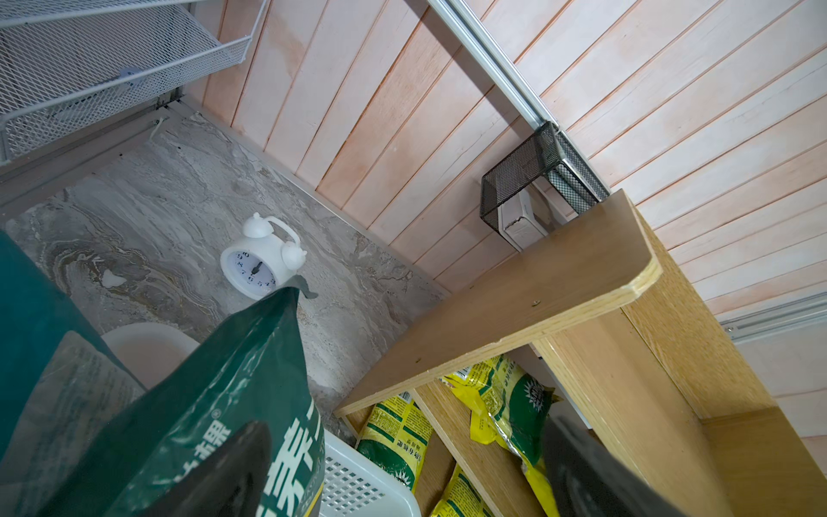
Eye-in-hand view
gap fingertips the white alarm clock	33.9 cm.
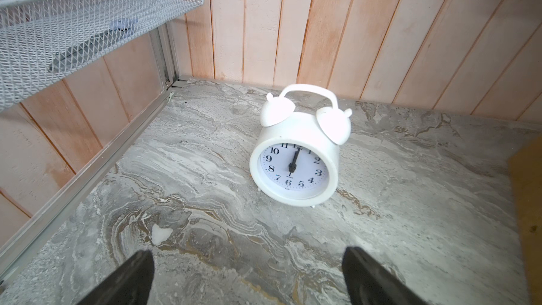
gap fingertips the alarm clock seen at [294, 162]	11.2 cm.
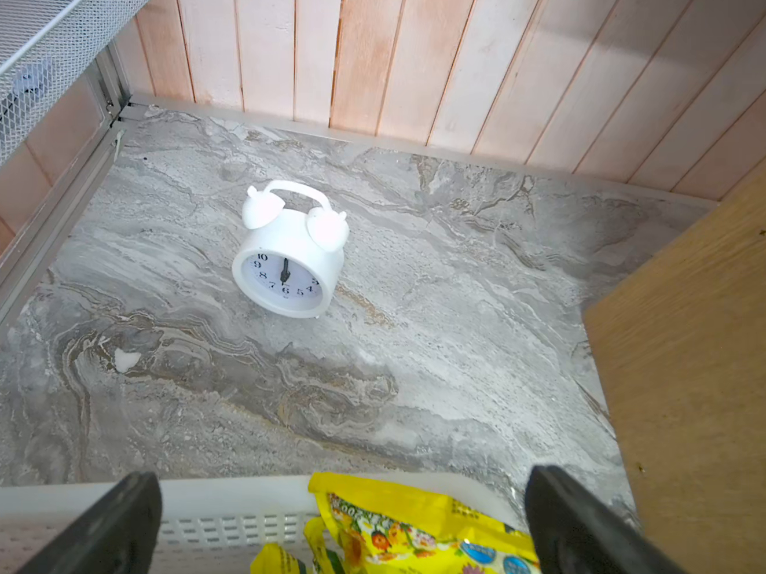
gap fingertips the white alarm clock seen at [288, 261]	22.4 cm.
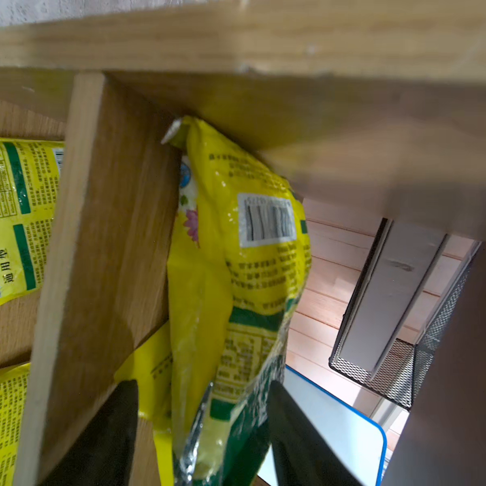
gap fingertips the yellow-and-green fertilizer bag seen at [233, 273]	4.3 cm.
